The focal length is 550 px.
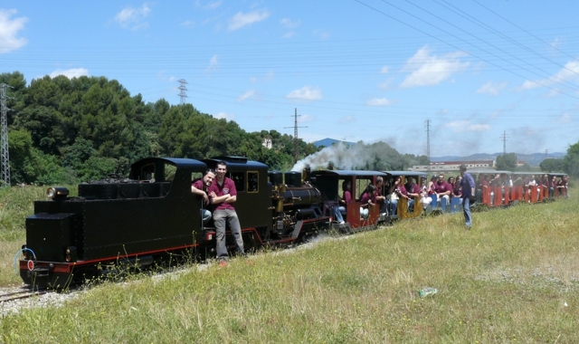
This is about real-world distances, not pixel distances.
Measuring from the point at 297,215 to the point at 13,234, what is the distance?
8315mm

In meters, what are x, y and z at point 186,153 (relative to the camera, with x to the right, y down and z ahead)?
(-11.90, -2.15, 63.78)

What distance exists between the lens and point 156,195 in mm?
10328

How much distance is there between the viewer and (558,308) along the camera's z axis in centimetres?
628

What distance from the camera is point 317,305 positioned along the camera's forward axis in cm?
663

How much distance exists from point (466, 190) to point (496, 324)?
32.2ft

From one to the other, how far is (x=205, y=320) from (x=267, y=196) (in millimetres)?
7602

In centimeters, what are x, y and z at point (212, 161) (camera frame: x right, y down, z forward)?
(-167, -22, 1189)

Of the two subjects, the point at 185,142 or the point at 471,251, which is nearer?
the point at 471,251

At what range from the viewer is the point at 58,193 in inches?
355

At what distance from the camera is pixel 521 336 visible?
5.39 meters

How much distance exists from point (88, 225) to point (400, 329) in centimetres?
547

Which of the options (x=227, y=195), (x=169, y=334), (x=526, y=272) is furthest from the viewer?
(x=227, y=195)

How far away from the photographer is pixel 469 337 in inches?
212

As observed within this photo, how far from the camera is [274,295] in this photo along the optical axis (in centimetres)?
712

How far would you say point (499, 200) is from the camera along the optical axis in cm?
2764

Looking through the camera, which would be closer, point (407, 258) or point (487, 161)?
point (407, 258)

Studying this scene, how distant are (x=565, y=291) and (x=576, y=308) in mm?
1012

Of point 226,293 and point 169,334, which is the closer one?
point 169,334

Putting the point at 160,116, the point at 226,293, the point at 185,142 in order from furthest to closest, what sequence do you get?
the point at 160,116 → the point at 185,142 → the point at 226,293

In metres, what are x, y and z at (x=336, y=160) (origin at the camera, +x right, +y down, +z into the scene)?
(2.03, -0.48, 23.56)

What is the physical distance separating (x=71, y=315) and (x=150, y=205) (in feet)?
12.6

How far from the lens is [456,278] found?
8.21 metres
